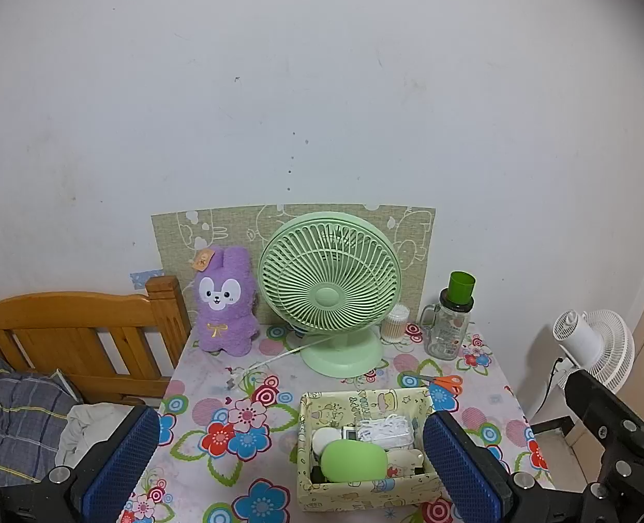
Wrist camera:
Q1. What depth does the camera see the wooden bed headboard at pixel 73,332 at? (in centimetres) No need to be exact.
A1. About 68 centimetres.

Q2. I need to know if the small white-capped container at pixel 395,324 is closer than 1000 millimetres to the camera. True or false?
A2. True.

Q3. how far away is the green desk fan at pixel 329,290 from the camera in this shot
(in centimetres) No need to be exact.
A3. About 46 centimetres.

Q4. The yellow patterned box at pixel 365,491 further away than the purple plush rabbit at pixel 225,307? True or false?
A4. False.

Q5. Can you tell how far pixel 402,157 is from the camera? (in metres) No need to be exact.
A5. About 0.60 metres.

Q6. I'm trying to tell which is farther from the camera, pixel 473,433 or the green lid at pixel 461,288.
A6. The green lid at pixel 461,288.

